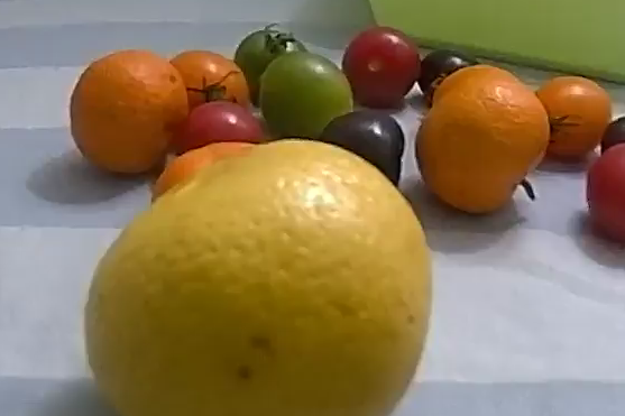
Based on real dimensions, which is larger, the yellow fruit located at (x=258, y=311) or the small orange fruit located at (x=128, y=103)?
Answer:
The yellow fruit.
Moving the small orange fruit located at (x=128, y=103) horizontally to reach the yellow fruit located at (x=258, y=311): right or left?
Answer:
Right.
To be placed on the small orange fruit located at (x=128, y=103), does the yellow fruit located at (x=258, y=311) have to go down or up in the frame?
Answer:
Up.
